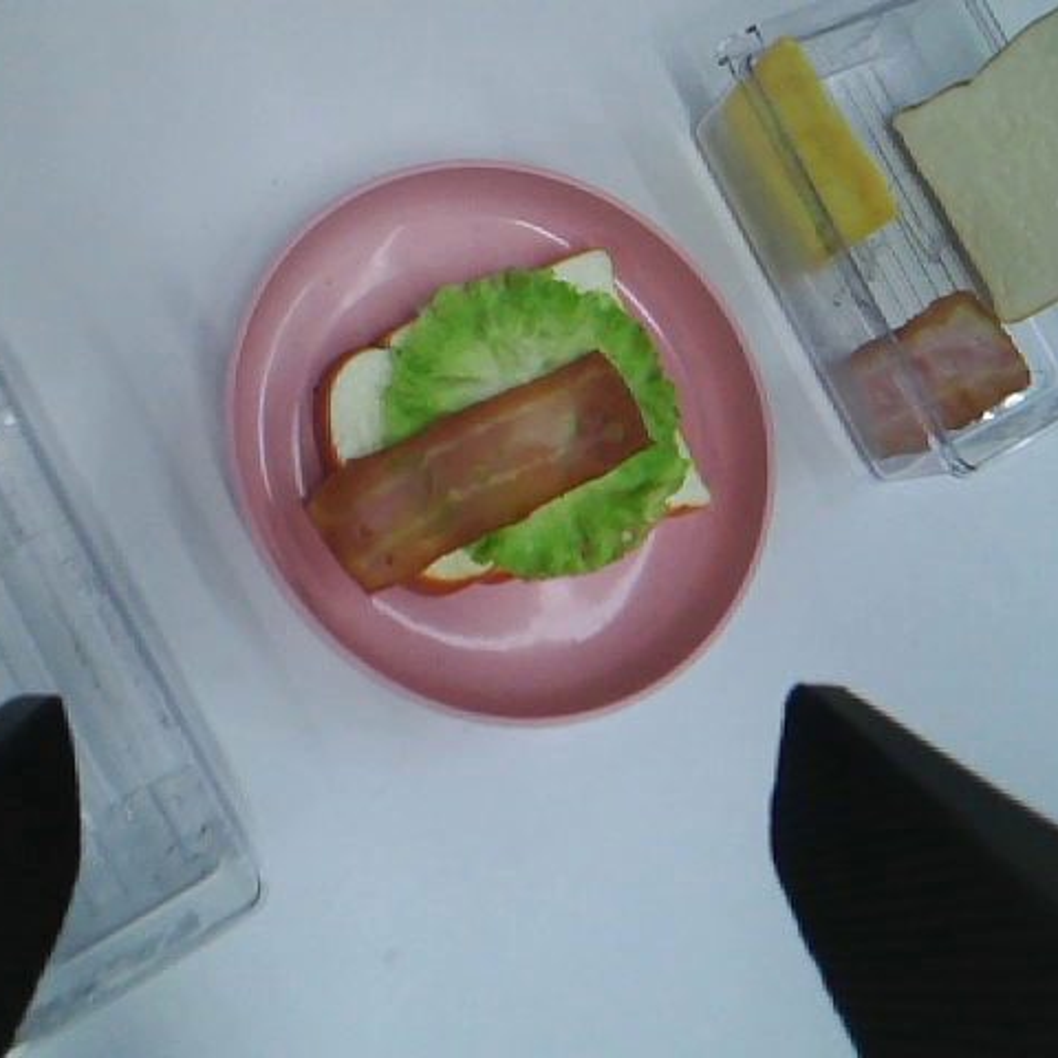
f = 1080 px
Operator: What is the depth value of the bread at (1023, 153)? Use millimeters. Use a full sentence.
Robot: The z-distance from the camera to the bread at (1023, 153) is 455 millimeters.
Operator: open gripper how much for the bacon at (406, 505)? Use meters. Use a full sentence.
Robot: The bacon at (406, 505) is roughly 0.04 meters across.
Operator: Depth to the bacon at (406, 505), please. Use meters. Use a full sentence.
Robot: From the lens, the bacon at (406, 505) is about 0.36 meters away.
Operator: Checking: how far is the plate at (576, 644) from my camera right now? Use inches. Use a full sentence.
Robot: The distance from the camera to the plate at (576, 644) is 16 inches.
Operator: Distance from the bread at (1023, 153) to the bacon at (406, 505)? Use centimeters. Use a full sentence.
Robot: A straight line from the bacon at (406, 505) to the bread at (1023, 153) would be 31 centimeters long.
